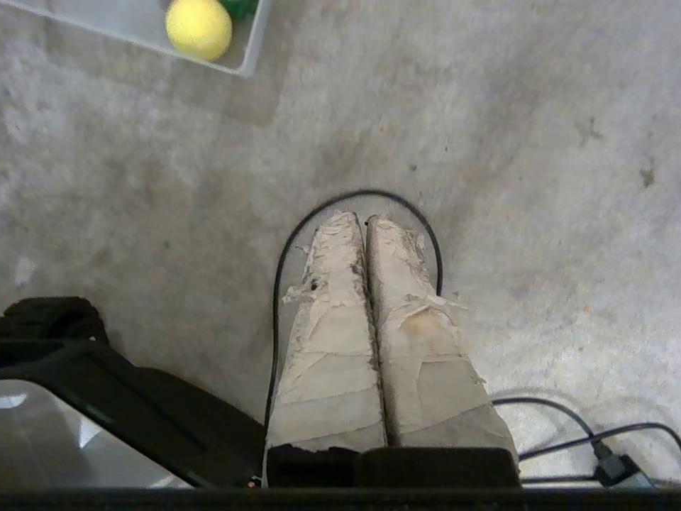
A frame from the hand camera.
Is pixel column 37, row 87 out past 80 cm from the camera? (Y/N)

N

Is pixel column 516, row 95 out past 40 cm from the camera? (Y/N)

Y

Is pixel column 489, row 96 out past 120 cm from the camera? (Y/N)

N

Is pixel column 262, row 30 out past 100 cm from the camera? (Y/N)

N

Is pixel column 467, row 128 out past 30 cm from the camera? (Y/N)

Y

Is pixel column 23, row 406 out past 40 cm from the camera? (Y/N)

N

